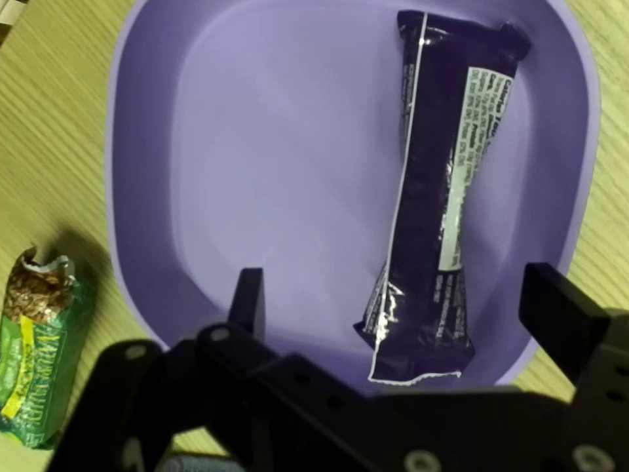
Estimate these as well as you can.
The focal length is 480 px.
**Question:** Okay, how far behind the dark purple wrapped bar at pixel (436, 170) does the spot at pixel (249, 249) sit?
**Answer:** 0.059m

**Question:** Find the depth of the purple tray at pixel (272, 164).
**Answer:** 0.216m

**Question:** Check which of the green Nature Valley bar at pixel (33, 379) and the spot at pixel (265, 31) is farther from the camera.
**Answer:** the green Nature Valley bar at pixel (33, 379)

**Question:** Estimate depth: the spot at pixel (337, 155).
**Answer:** 0.208m

